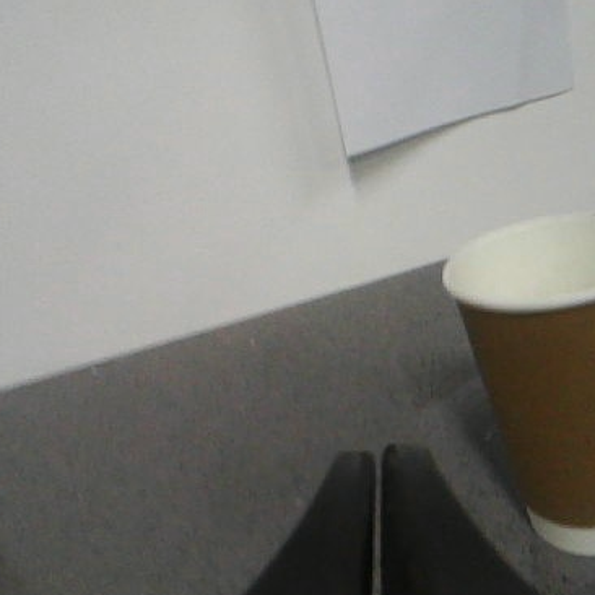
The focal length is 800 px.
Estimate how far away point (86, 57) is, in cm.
57.0
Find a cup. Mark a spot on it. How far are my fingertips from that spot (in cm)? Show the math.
Where the fingertips would meet: pixel (378, 501), depth ≈ 12.0 cm
Cup: pixel (573, 382), depth ≈ 29.8 cm
Ahead = object depth - fingertip depth = 29.8 - 12.0 = 17.8 cm
Right of the fingertips ≈ 7.2 cm
Down from the fingertips ≈ 0.0 cm
Distance = √(ahead² + right² + down²) = √(17.8² + 7.2² + 0.0²) = 19.2 cm
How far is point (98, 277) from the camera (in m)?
0.625
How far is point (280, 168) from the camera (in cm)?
62.3
